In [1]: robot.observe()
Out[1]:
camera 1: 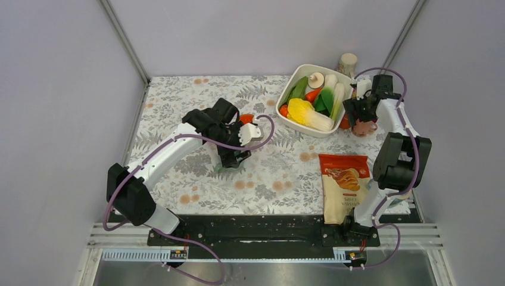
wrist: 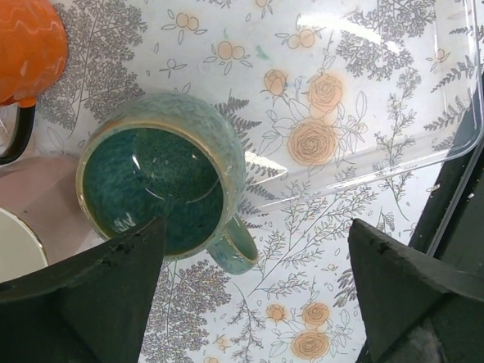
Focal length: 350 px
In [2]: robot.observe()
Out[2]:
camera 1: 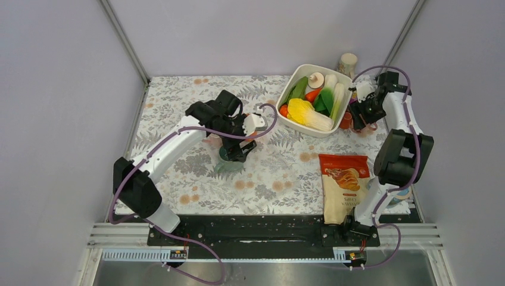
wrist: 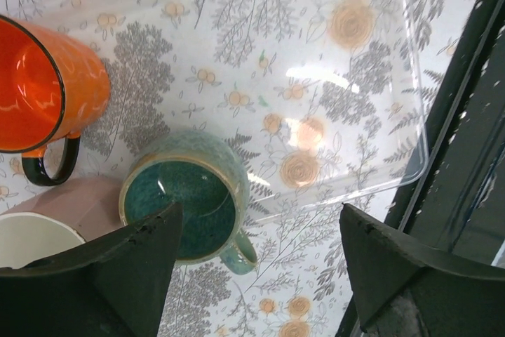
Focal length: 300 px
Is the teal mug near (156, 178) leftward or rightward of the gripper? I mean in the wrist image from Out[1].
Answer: left
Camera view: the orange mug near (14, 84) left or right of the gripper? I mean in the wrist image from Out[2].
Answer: left
